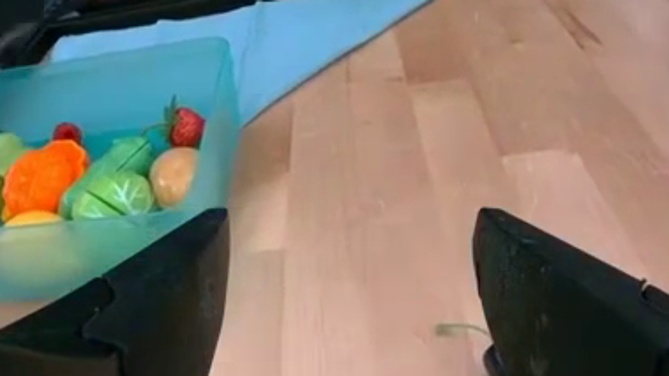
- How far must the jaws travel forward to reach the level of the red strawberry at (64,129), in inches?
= 13.0
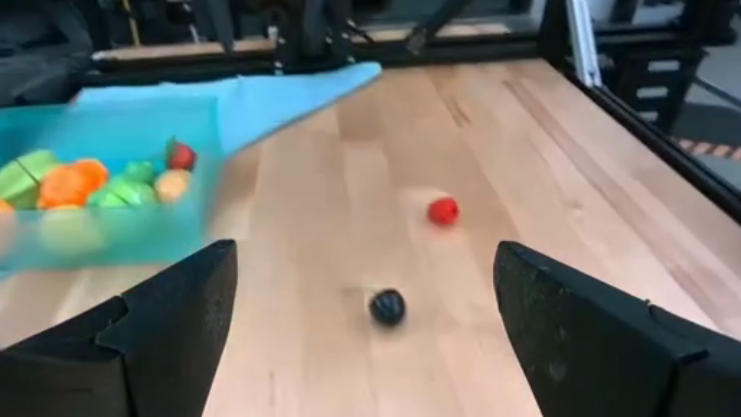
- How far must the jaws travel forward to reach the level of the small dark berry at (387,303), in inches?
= 6.8
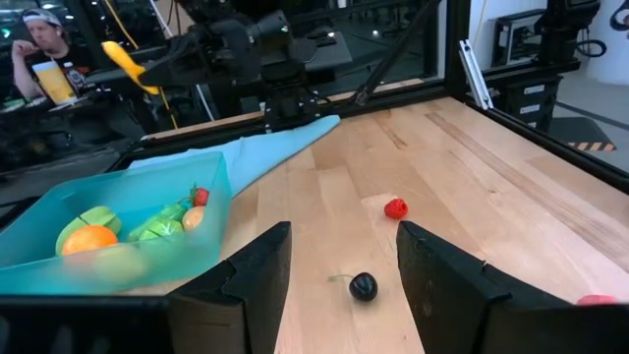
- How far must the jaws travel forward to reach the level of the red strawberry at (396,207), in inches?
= 9.4
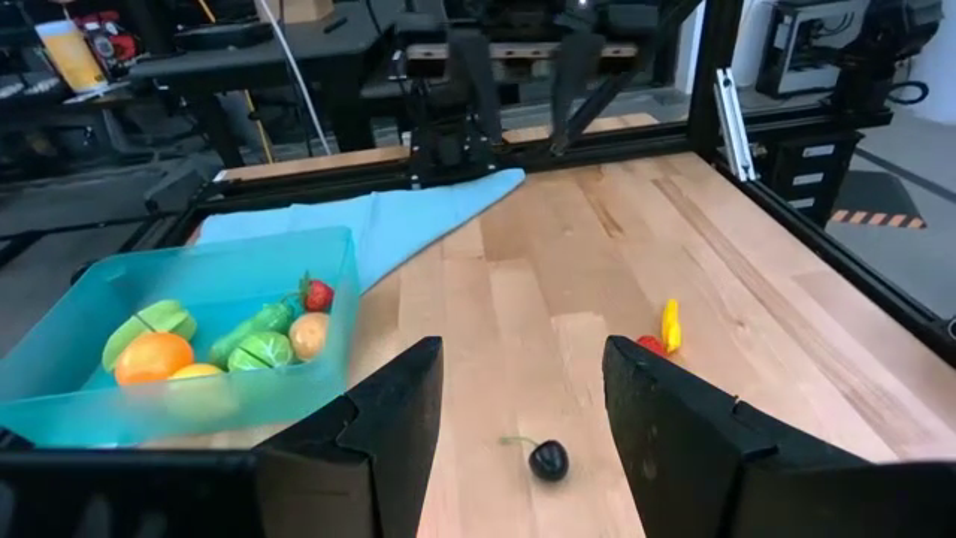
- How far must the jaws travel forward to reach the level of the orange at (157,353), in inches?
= 9.4
